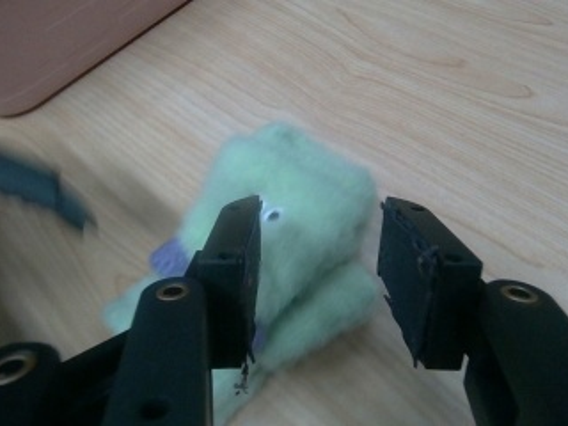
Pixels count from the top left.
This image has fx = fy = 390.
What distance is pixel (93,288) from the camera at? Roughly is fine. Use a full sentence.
The photo places pixel (93,288) at a depth of 0.19 meters.

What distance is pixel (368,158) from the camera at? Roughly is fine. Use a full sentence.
The photo places pixel (368,158) at a depth of 0.21 meters.

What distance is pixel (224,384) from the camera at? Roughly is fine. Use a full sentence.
The photo places pixel (224,384) at a depth of 0.14 meters.

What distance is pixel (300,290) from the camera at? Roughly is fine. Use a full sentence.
The photo places pixel (300,290) at a depth of 0.11 meters.

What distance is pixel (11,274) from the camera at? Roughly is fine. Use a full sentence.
The photo places pixel (11,274) at a depth of 0.20 meters.

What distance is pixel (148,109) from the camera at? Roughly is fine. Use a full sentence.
The photo places pixel (148,109) at a depth of 0.24 meters.

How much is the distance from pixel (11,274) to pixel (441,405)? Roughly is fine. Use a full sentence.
Measured in 3D, the distance from pixel (11,274) to pixel (441,405) is 0.21 meters.

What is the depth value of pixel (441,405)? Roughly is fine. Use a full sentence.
The z-distance from the camera to pixel (441,405) is 0.15 meters.

